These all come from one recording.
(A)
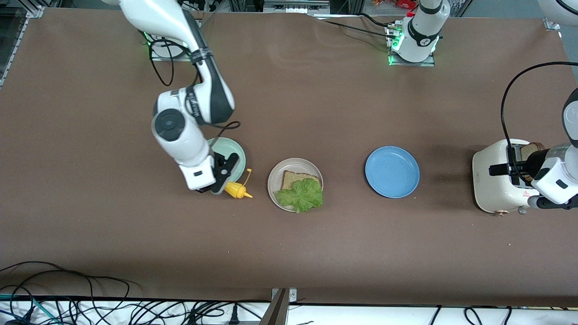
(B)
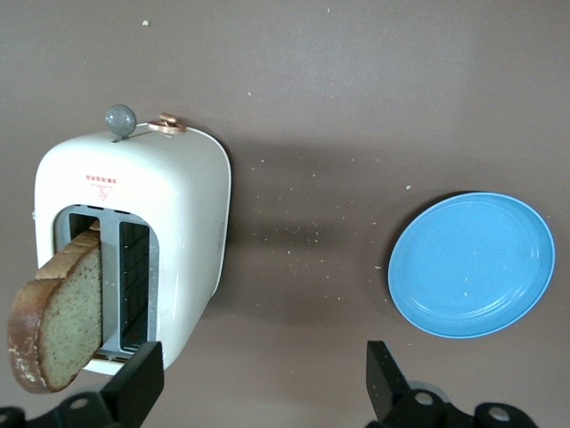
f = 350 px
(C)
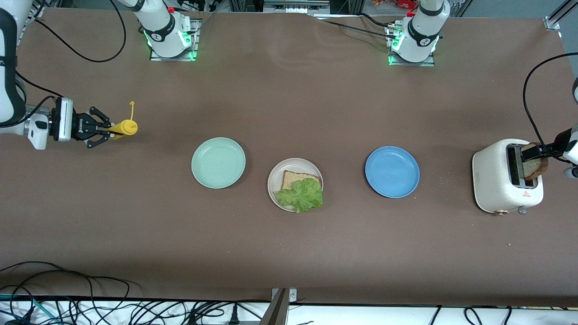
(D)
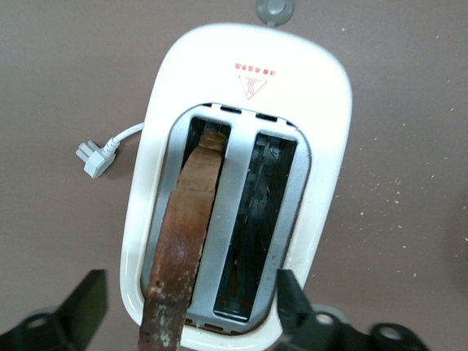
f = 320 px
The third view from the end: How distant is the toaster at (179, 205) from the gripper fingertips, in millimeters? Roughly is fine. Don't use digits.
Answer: one hundred forty-nine millimetres
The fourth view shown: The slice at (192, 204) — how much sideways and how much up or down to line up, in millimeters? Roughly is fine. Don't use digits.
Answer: two millimetres right, then forty-four millimetres up
